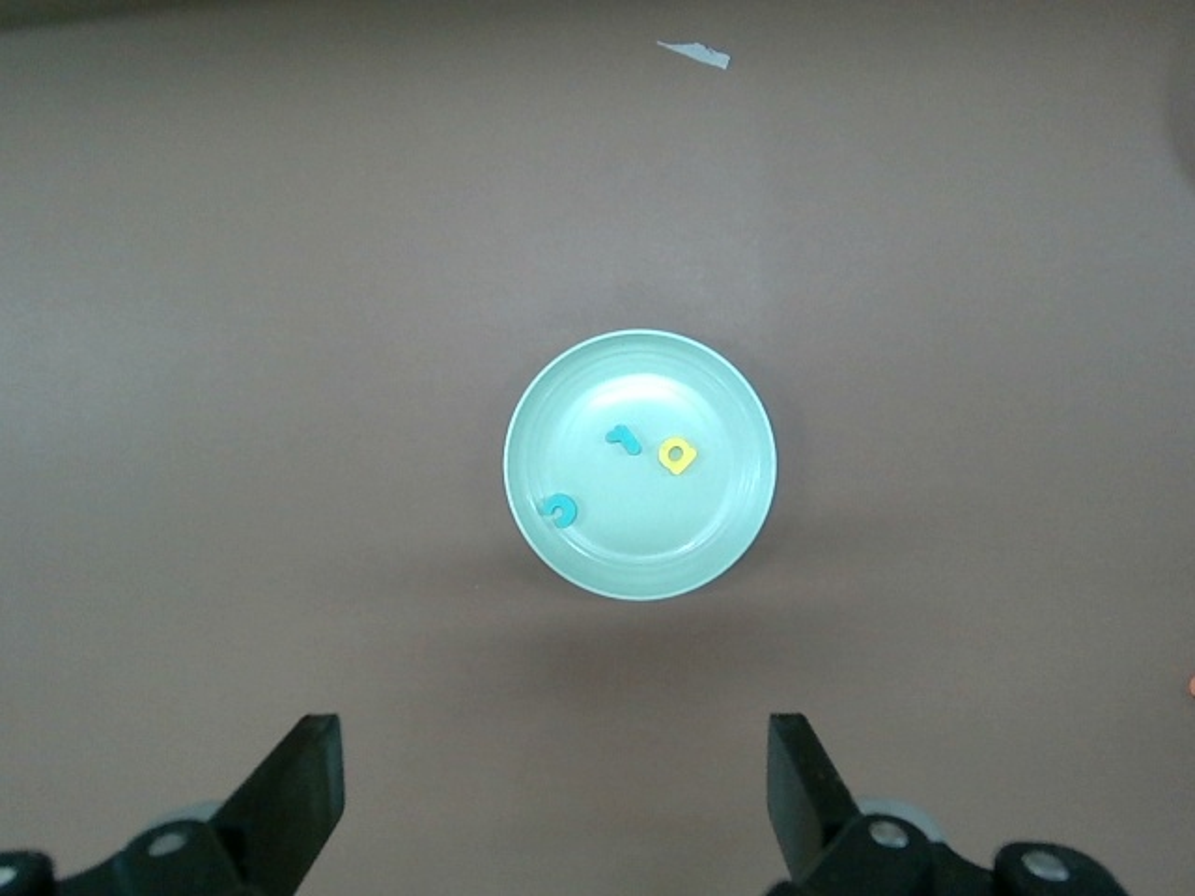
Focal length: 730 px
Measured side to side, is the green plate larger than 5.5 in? Yes
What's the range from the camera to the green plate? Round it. The camera is 21 in from the green plate.
